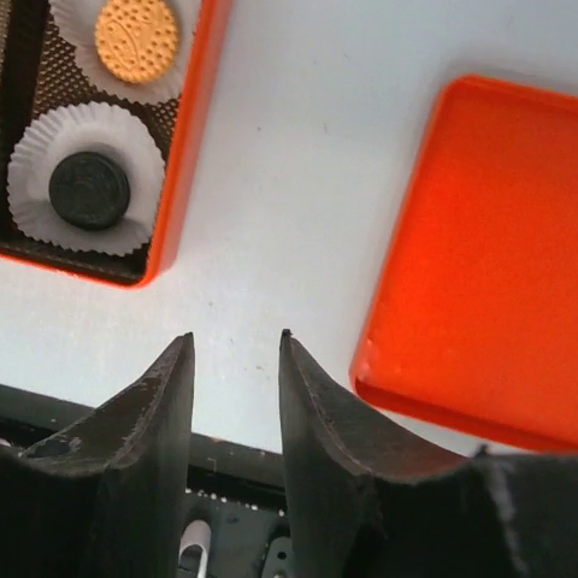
Treating the picture as a map oriented with north at the top, which is further south: the round black cookie at pixel (89, 189) or the lid at pixel (554, 337)?
the lid
If the arm was aimed at the tan cookie at pixel (136, 24) but stopped at the lid at pixel (554, 337), on which side of its target did it miss, left or right?
right
Which direction, right or left as seen in the image, should the lid at pixel (554, 337) be nudged to get it farther from the round black cookie at pixel (89, 189)?
right
Would the NumPy slice img[:, img.shape[1] // 2:] include the round black cookie at pixel (89, 189)?
no
Trimming the image from the top edge downward, which of the round black cookie at pixel (89, 189) or the tan cookie at pixel (136, 24) stays visible longer?
the round black cookie
